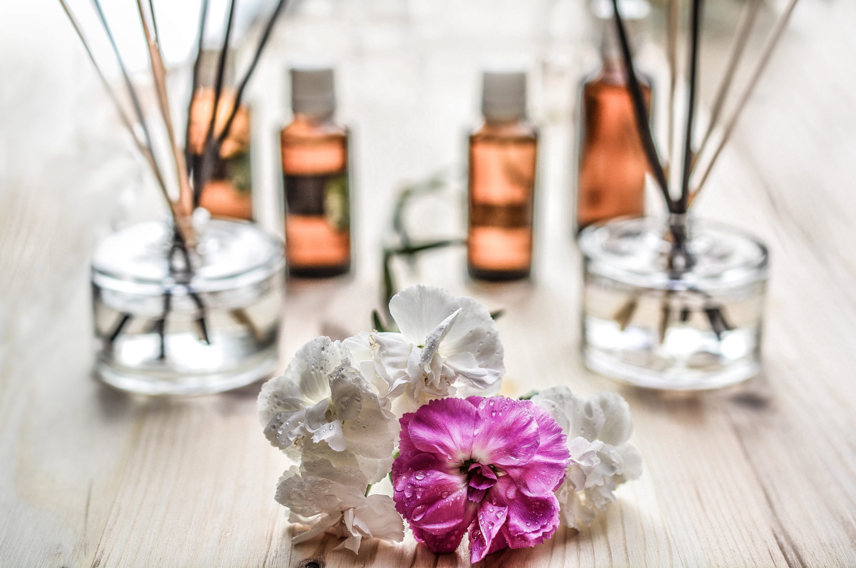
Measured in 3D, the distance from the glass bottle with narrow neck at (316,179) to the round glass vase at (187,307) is 9.6 cm.
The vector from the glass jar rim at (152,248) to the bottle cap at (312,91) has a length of 8.4 cm.
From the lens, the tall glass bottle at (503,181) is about 49.3 cm away.
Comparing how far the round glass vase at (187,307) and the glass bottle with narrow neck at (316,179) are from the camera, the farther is the glass bottle with narrow neck.
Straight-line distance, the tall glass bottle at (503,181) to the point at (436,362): 16.3 cm.
